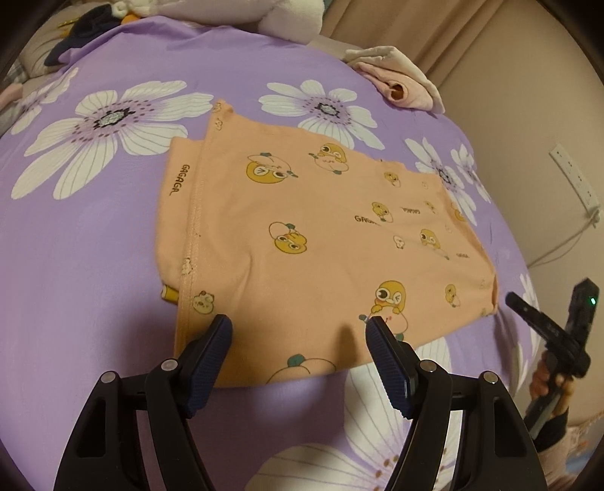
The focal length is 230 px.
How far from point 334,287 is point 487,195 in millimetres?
784

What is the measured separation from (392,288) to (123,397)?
17.5 centimetres

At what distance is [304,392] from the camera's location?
0.12m

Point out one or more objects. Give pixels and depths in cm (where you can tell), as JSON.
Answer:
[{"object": "purple bedspread", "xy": [94, 283]}, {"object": "peach printed garment", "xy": [313, 241], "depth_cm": 15.3}, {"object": "folded pink garment", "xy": [399, 85], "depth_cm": 41.4}]

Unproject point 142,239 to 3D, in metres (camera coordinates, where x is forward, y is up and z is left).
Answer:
(0.126, 0.013, 0.102)

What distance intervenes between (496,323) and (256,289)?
34.3 cm

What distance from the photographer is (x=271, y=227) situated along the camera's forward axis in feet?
0.49

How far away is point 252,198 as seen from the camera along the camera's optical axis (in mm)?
162

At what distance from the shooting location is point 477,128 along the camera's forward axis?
2.858ft

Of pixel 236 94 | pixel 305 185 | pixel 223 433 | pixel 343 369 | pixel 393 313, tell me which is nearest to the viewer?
pixel 223 433

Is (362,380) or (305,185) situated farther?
(305,185)

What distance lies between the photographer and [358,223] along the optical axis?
179mm

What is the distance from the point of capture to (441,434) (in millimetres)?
40

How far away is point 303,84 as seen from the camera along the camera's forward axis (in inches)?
14.57

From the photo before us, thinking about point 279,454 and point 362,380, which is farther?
point 362,380

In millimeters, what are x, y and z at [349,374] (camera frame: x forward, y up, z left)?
(134, -73, -31)

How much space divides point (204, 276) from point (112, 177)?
0.13m

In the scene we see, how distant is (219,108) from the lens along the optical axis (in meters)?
0.20
